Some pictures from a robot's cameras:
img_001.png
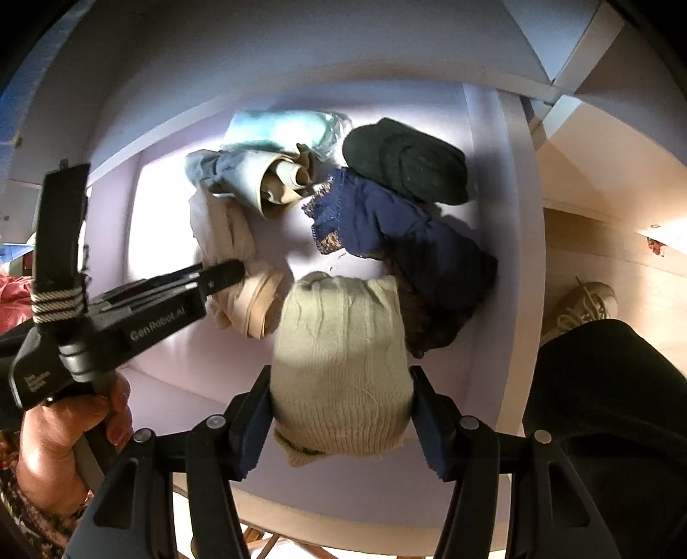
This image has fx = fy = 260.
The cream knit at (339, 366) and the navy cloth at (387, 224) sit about 0.125 metres from each other.
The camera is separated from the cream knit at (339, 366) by 0.095 metres.
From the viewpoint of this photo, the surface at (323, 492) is 0.169 metres away.
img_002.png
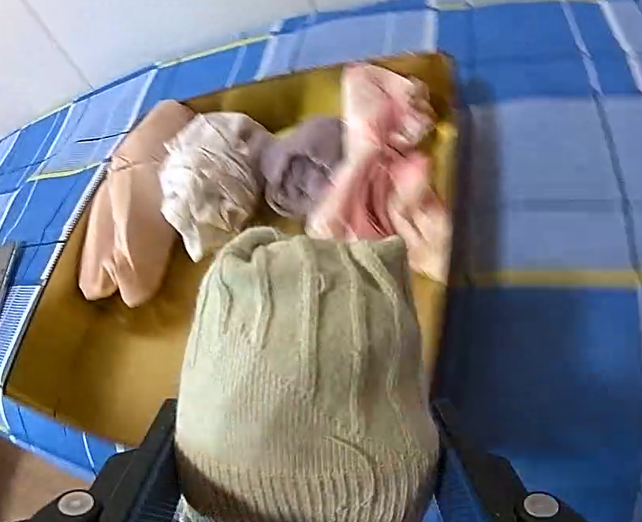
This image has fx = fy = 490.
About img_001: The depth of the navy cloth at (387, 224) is 0.186 metres.
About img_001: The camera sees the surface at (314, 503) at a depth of 0.159 metres.
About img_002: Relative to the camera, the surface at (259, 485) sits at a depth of 0.088 metres.
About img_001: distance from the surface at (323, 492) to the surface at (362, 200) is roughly 0.233 metres
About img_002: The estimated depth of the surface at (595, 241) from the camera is 0.237 metres.
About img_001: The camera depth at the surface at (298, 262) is 0.238 metres.
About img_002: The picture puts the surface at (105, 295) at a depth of 0.338 metres.
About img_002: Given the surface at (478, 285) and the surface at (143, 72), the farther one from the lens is the surface at (143, 72).
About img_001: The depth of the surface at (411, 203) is 0.183 metres.
